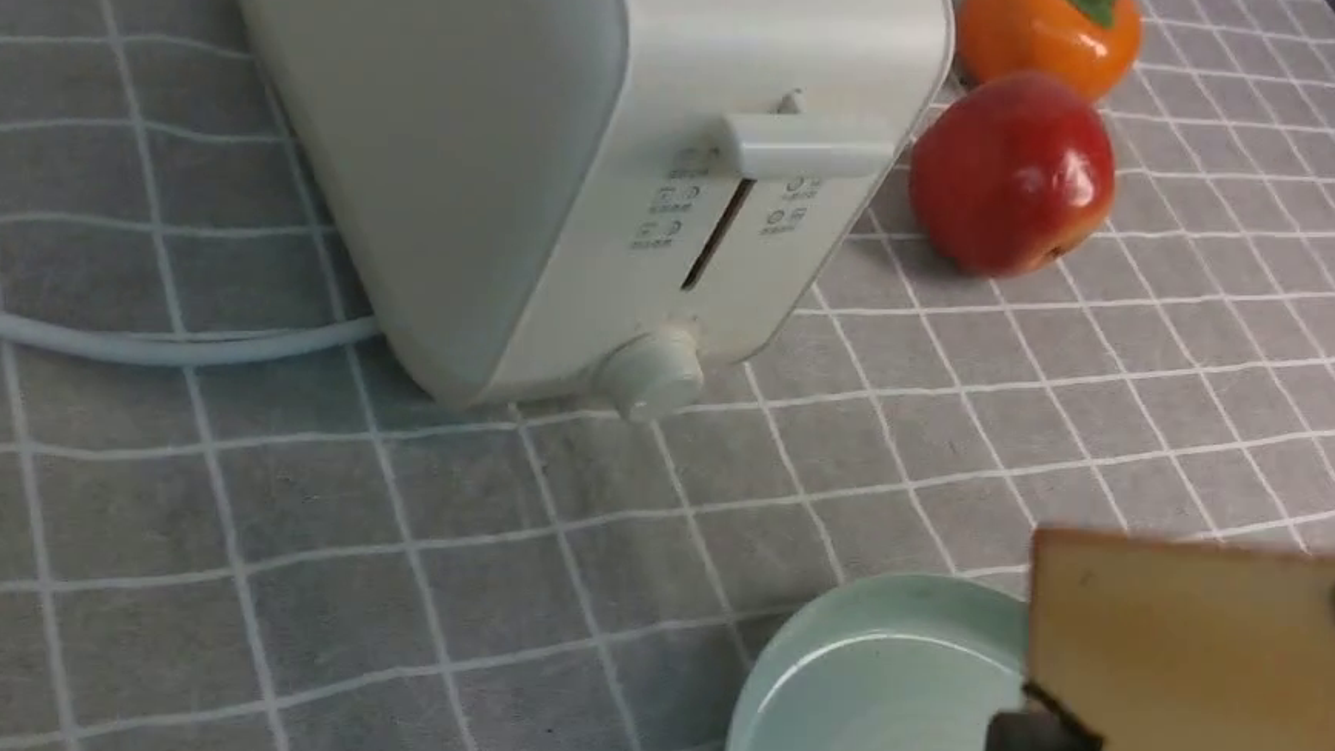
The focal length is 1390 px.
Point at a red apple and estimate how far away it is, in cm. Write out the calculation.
Position in the image: (1009, 173)
Endpoints: (926, 234), (1101, 117)
Size in the image = √((1101 − 926)² + (234 − 117)²) = 211 px
True size ≈ 7.9 cm
Distance from the camera = focal length × true size / size in the image = 1390 × 7.9 / 211 = 52.0 cm
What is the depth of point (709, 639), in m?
0.437
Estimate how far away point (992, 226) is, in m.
0.544
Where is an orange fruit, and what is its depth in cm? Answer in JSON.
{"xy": [1049, 17], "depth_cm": 61.5}
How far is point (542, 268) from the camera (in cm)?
35.9
